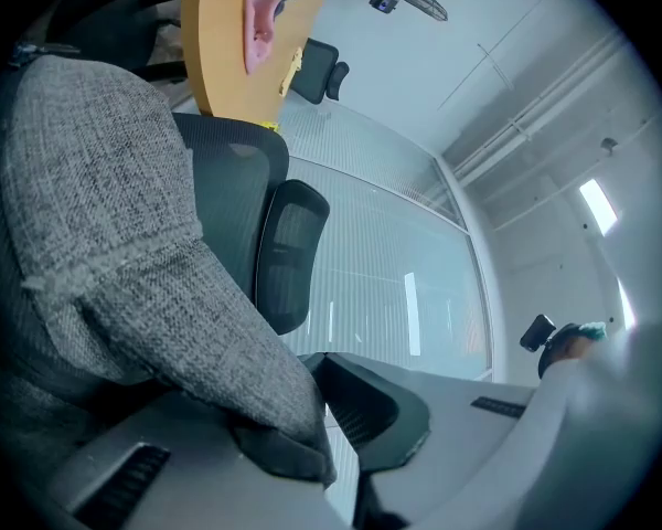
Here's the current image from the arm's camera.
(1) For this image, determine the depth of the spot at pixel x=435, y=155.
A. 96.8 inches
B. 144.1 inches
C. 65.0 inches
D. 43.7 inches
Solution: C.
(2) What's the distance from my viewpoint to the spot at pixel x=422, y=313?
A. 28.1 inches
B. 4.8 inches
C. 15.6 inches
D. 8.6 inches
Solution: A.
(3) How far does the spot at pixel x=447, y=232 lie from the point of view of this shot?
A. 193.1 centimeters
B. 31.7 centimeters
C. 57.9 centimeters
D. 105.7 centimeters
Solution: D.
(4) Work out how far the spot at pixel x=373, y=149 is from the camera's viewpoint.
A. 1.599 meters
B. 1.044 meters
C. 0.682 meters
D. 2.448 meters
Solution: B.
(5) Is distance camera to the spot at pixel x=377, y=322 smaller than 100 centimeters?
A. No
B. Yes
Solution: B.
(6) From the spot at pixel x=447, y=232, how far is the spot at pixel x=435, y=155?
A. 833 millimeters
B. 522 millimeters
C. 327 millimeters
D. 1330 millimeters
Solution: D.
